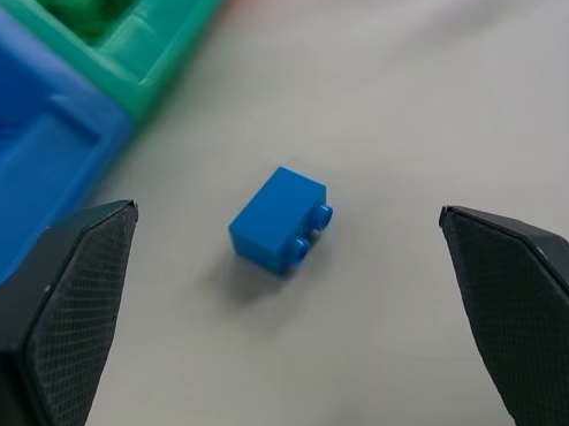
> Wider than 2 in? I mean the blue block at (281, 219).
nope
